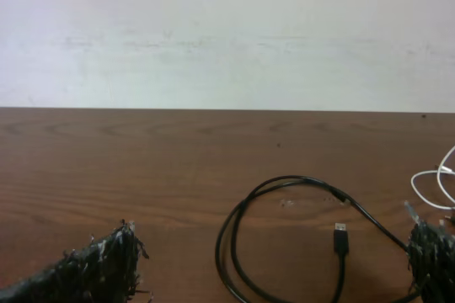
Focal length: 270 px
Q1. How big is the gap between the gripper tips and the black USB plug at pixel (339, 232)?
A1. About 9.3 inches.

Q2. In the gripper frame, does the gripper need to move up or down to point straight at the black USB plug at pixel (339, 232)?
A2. Down.

